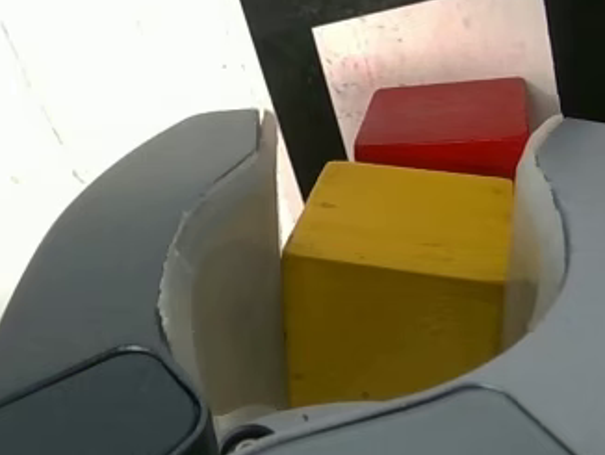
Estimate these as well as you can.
Q1. distance camera the red cube
Tell me briefly.
A1. 175mm, roughly.

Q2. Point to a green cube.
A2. I don't see any green cube in this image.

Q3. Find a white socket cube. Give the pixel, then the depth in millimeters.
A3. I can't see the white socket cube here.

Q4. Give me the range from the camera to point <225, 52>. Tell me briefly.
A4. I'd say 211mm.

Q5. Would you say point <303, 117> lies more than 90mm from where the camera is? (yes/no)
A5. Yes

